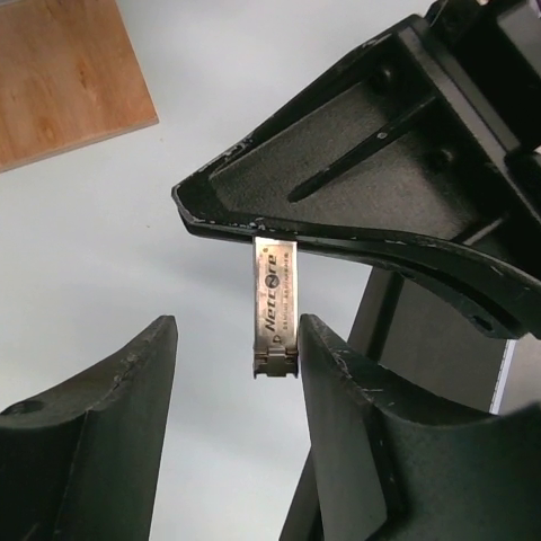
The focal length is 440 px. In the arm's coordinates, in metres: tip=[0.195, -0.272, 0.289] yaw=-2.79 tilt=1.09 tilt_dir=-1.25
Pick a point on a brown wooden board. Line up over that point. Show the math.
Brown wooden board: pixel (26, 81)
Spot straight below the gripper: (225, 353)
Error right in the picture ≈ -0.203 m
Error up in the picture ≈ 0.272 m
Picture right, in the arm's axes = (cos(yaw), sin(yaw)) = (cos(-2.79), sin(-2.79)) = (-0.939, -0.344)
Picture up, in the arm's axes = (-sin(yaw), cos(yaw)) = (0.344, -0.939)
Move = error right · picture right + error up · picture up = -0.203 · (-0.939, -0.344) + 0.272 · (0.344, -0.939) = (0.284, -0.186) m
Goal = tip + move = (0.195, -0.272) + (0.284, -0.186) = (0.479, -0.458) m
Distance to move = √(0.284² + (-0.186)²) = 0.339 m
Already lined up (within 0.02 m)? 0.339 ≥ 0.02, so no
